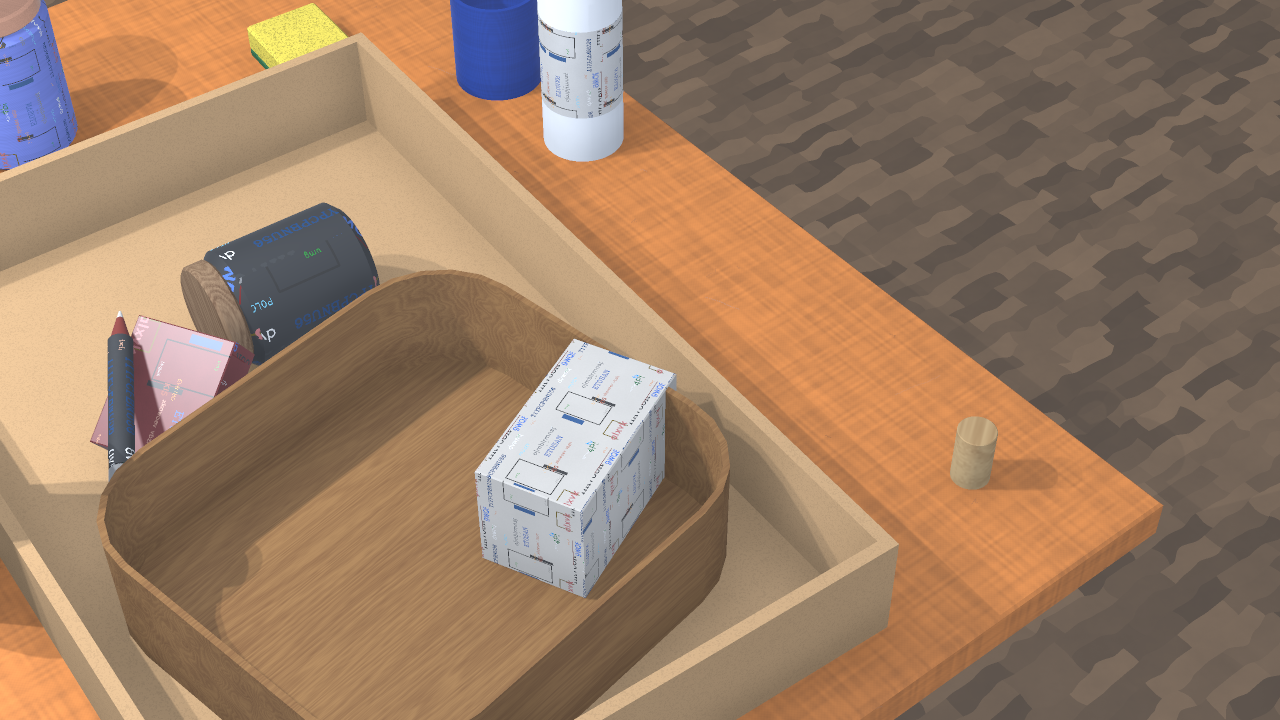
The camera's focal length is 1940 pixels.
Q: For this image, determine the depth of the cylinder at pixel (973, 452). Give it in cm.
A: ~118.4 cm.
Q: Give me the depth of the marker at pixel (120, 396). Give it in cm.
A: ~117.3 cm.
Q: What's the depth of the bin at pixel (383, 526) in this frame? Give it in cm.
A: ~118.0 cm.
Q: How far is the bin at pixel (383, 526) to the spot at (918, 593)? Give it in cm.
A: ~32.4 cm.
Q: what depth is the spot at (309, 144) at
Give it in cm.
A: ~144.9 cm.
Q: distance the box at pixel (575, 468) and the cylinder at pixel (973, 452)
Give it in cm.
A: ~25.2 cm.
